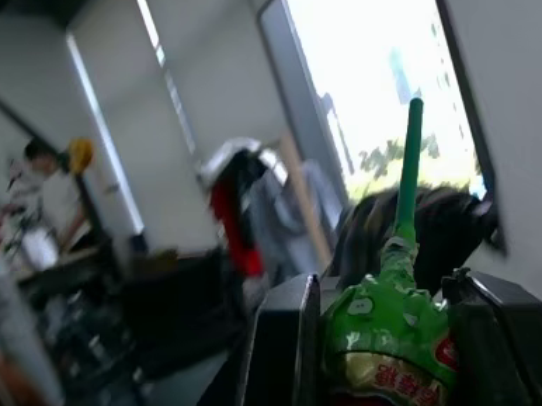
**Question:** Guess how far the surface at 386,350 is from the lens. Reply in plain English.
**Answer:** Its depth is about 7.5 cm.

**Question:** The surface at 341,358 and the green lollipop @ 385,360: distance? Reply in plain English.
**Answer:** Roughly 0.7 cm.

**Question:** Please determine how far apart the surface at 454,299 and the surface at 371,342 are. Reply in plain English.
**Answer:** About 2.4 cm.

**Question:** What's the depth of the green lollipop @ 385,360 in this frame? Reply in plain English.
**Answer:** Approximately 7.4 cm.

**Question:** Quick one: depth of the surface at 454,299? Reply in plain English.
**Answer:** Its depth is about 9.2 cm.

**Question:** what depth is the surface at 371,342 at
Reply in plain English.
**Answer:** The camera is 7.6 cm from the surface at 371,342.

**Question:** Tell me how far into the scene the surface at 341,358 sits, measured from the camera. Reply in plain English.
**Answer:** Maybe 7.8 cm.

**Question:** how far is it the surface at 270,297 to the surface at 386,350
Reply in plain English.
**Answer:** They're about 2.0 cm apart.

